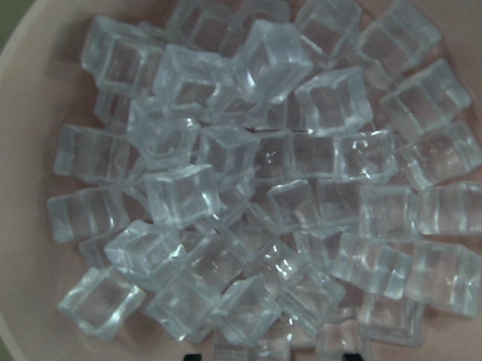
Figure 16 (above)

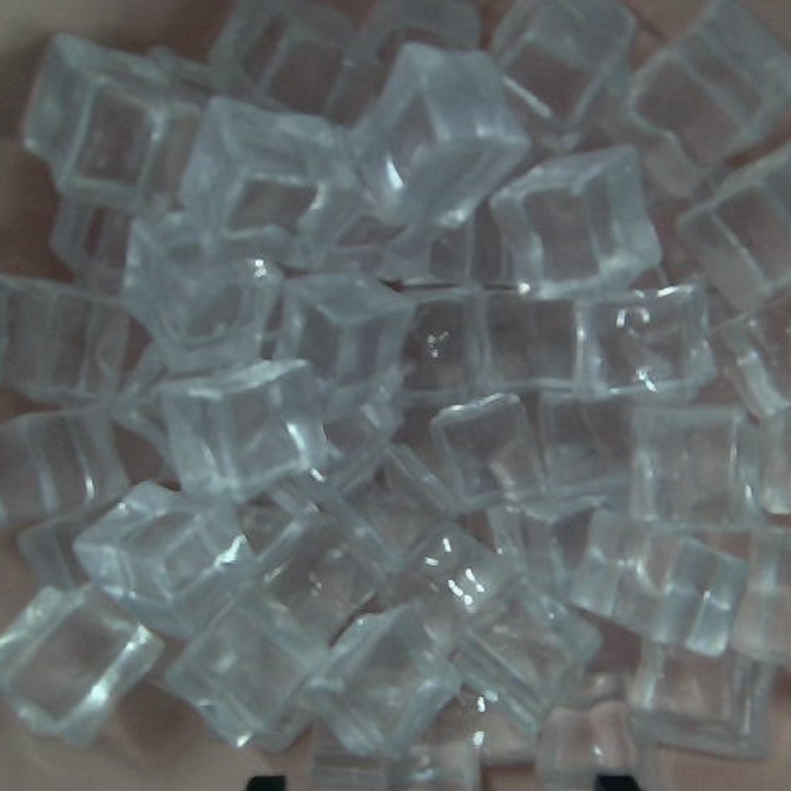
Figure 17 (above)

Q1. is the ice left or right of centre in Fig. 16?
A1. left

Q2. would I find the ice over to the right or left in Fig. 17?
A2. left

